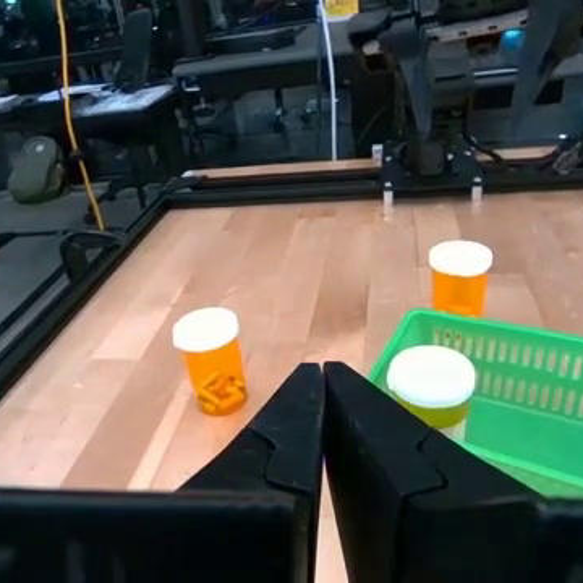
Measured from the camera, the white cap near (433, 378) is 280 millimetres away.
The real width of the white cap near (433, 378) is roughly 45 millimetres.
The depth of the small bright green plastic basket is 322 millimetres.
